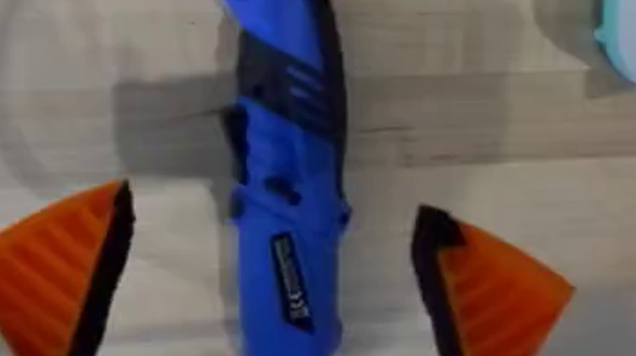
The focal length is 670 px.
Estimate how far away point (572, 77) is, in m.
0.328
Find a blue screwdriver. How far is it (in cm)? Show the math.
Location: (287, 116)
Opposite edges: (233, 202), (345, 198)
Apparent size = √((345 − 233)² + (202 − 198)²) = 112 px
Actual size ≈ 4.9 cm
Depth = focal length × actual size ÷ apparent size = 670 × 4.9 ÷ 112 = 29.3 cm
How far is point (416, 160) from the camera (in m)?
0.332
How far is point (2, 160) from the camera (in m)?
0.308
